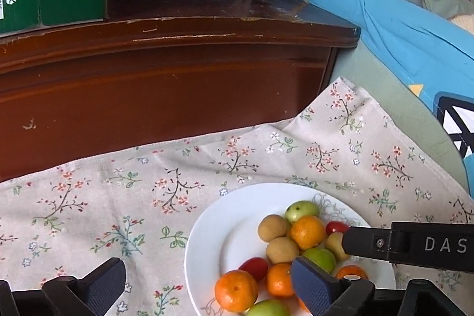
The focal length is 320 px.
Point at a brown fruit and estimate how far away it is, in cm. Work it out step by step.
Position in the image: (282, 249)
Endpoints: (265, 251), (298, 248)
Span in the image = √((298 - 265)² + (251 - 248)²) = 33 px
Actual span ≈ 2.9 cm
Depth = focal length · actual span / span in the image = 320 · 2.9 / 33 = 28.1 cm
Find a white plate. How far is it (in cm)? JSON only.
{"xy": [224, 236], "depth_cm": 29.0}
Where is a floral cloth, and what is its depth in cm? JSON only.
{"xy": [132, 204], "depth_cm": 31.5}
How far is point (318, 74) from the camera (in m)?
0.389
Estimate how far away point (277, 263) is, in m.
0.263
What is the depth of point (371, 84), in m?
0.350
